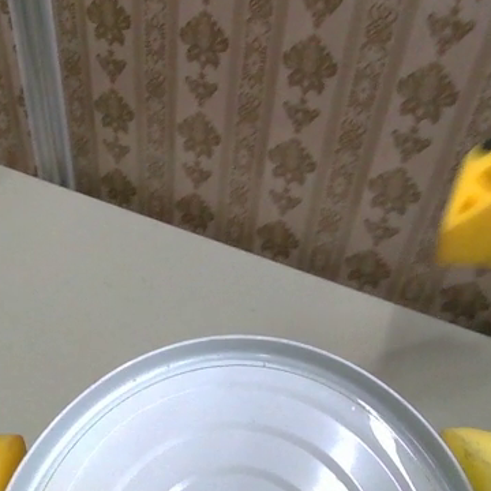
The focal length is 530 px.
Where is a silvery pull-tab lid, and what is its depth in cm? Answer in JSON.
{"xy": [236, 461], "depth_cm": 8.3}
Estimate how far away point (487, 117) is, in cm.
59.2
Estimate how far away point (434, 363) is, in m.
0.24
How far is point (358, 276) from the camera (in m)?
0.80
